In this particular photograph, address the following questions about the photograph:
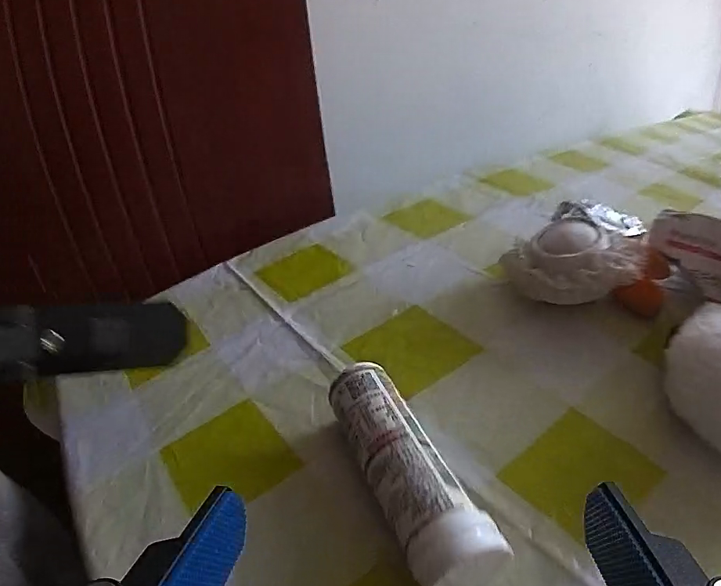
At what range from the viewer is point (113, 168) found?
322 mm

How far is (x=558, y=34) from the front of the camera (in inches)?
27.49

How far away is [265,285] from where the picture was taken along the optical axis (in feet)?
1.052

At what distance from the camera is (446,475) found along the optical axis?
151mm

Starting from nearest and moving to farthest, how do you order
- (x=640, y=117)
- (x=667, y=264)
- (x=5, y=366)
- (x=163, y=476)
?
(x=5, y=366)
(x=163, y=476)
(x=667, y=264)
(x=640, y=117)

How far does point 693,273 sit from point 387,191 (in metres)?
0.468

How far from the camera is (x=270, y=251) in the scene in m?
0.360

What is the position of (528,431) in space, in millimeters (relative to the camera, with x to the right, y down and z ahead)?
(72, 59, 193)

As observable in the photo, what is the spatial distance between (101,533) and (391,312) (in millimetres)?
194

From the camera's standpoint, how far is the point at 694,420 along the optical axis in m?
0.166

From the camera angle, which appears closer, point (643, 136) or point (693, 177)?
point (693, 177)

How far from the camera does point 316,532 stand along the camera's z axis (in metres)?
0.165

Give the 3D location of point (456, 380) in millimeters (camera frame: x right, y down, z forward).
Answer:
(46, 42, 225)

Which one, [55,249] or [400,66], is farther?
[400,66]

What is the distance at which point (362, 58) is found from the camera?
55.0 cm

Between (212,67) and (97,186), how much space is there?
121 millimetres

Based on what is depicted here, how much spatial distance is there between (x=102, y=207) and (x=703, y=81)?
1.505 metres

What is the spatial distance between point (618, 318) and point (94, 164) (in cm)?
36.9

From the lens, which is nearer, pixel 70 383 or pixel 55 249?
pixel 70 383

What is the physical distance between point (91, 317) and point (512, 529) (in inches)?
6.11

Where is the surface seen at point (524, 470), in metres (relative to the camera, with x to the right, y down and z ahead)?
(0.066, 0.070, 0.176)

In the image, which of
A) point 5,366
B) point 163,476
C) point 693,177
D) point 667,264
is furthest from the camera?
point 693,177

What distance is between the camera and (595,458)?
174mm
